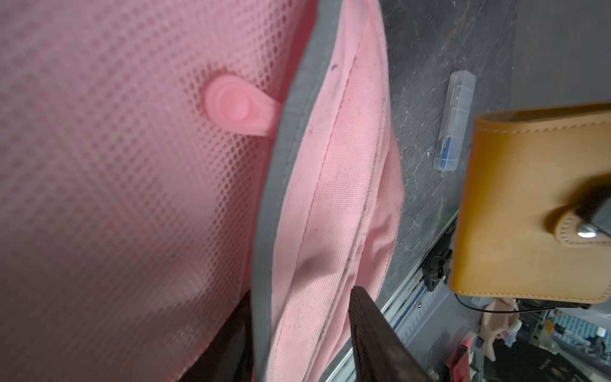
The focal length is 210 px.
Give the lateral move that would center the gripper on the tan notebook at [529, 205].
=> 106 mm to the right
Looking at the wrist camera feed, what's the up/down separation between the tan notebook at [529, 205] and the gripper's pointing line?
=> 34 mm up
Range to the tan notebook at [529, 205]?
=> 100 mm
